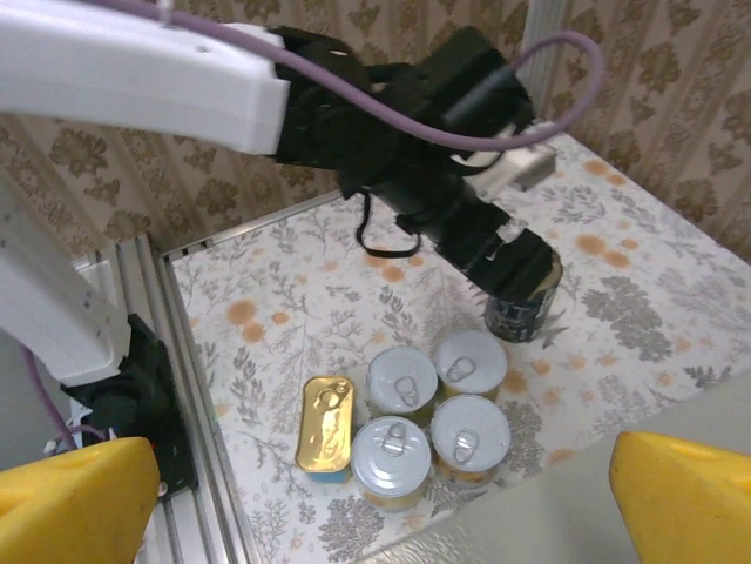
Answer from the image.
So how long's the flat tin at pixel (323, 423)? Round it. Roughly 10 centimeters.
Before I do anything, I need to know how wide the flat tin at pixel (323, 423) is. Round it. Roughly 5 centimeters.
Quick one: depth of the flat tin at pixel (323, 423)? Round it. Roughly 46 centimeters.
